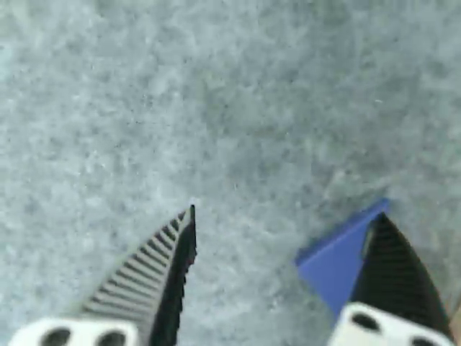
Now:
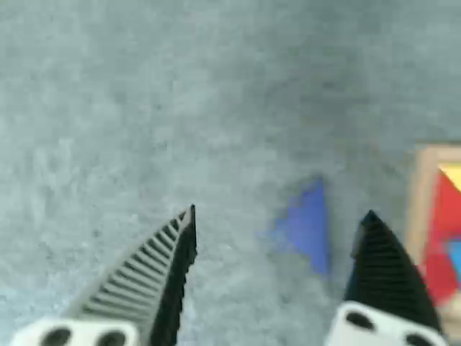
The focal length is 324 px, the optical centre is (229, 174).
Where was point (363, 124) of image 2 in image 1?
[457, 133]
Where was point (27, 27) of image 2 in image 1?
out of view
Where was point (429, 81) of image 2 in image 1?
out of view
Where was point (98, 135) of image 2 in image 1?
[57, 52]
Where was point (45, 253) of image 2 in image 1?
out of view
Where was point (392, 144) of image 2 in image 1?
out of view
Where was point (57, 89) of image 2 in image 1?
out of view
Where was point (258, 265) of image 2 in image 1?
[261, 295]
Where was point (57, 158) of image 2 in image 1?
out of view
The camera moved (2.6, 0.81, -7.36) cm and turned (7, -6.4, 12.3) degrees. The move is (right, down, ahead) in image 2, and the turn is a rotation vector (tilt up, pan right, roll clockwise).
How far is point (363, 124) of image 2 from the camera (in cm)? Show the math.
In image 1: (457, 133)
Lens distortion: small
Corrected for the turn = (457, 133) rotated by (-7, 6.4, -12.3) degrees = (500, 116)
Shift in x = 500 − 363 = 137 px
Pixels from centre = 500 − 229 = 271 px
Depth = (focal length × move right − pixels from centre × move ahead) ÷ shift = (324 × 2.6 − 271 × (-7.36)) ÷ 137 = (842.4 − (-1994.56)) ÷ 137 = 2836.96 ÷ 137 = 20.7 cm
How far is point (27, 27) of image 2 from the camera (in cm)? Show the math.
In image 1: out of view, so can't triangulate
Estimated depth ≈ 22.5 cm
